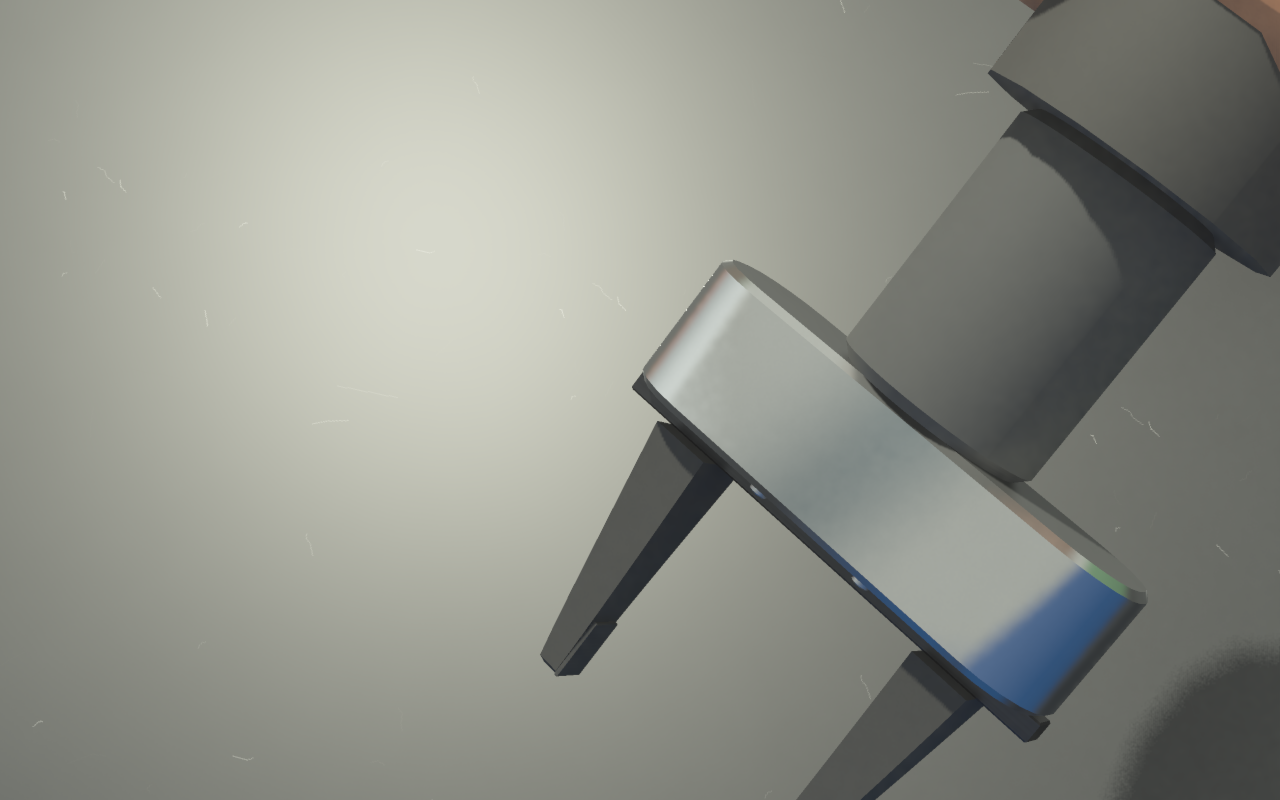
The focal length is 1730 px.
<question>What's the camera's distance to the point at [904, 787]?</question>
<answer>59 cm</answer>
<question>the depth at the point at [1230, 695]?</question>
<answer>61 cm</answer>
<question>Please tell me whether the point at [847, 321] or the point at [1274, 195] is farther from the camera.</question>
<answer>the point at [847, 321]</answer>
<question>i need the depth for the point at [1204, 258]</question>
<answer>39 cm</answer>
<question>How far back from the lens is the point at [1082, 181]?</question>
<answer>38 cm</answer>
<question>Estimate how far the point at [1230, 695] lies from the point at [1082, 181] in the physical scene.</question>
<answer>29 cm</answer>
